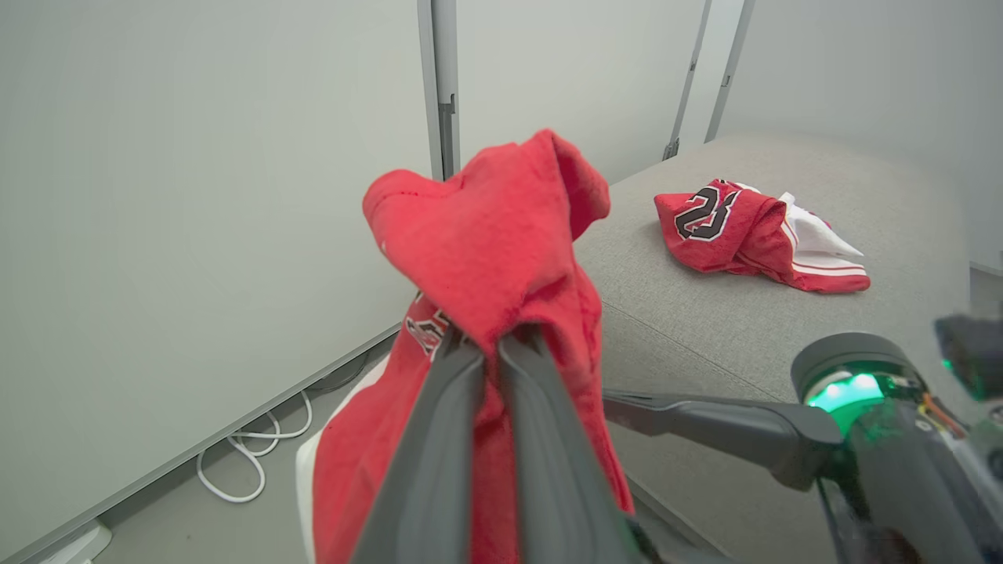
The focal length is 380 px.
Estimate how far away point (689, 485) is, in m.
0.419
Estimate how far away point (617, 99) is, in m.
1.063
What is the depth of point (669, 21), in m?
1.085
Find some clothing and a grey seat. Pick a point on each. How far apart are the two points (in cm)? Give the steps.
Clothing: pixel (740, 232), depth ≈ 40.7 cm
Grey seat: pixel (705, 331), depth ≈ 40.0 cm
Offset in the image plane ≈ 11.4 cm
Depth offset = 40.7 - 40.0 = 0.7 cm
Distance = sqrt(offset in the image plane^2 + depth offset^2) = sqrt(11.4^2 + 0.7^2) = 11.4 cm
